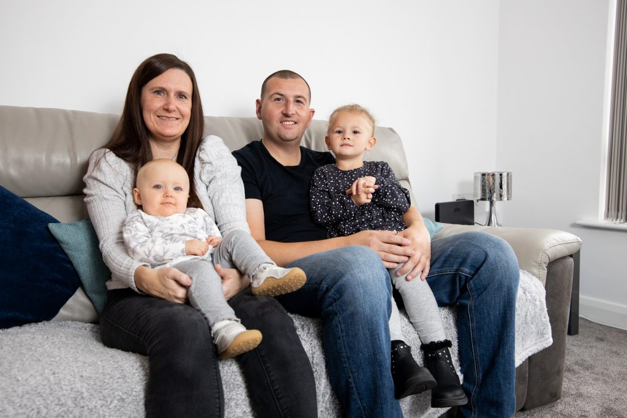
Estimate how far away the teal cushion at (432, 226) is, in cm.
186.6
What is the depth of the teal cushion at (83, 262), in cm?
131.2
